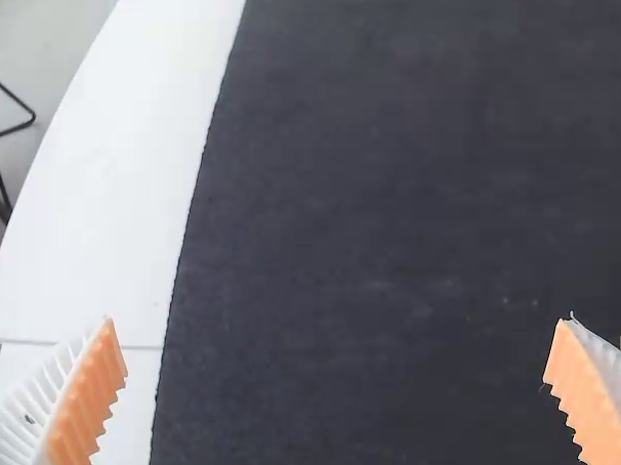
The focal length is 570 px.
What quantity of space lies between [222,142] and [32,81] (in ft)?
7.04

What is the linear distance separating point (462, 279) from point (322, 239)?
0.13 meters

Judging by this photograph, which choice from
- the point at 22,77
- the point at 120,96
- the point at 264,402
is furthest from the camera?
the point at 22,77

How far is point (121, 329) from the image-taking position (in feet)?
1.63

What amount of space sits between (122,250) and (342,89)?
30.1 centimetres

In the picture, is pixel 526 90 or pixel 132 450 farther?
pixel 526 90

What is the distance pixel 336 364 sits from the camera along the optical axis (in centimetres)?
43.5

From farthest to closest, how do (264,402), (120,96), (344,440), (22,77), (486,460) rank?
(22,77), (120,96), (264,402), (344,440), (486,460)

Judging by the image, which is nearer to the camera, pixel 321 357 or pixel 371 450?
pixel 371 450

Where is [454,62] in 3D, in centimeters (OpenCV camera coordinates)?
(17.0, -20.3, 63.1)

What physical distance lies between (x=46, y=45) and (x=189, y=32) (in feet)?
7.04

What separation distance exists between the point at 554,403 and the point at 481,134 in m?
0.29

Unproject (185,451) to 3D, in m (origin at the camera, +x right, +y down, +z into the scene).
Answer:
(-0.100, 0.171, 0.406)

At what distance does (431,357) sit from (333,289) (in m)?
0.10

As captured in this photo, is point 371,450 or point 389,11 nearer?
point 371,450

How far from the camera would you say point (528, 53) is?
2.064 ft

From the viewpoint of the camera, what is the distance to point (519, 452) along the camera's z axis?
369 mm

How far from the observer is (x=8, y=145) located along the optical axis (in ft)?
7.02

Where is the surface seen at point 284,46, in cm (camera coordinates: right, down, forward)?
(-3.6, -24.0, 69.6)

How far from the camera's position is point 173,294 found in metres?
0.49

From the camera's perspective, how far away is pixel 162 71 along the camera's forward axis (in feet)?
2.37

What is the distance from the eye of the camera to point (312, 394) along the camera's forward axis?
42.2cm

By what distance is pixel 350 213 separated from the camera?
519mm
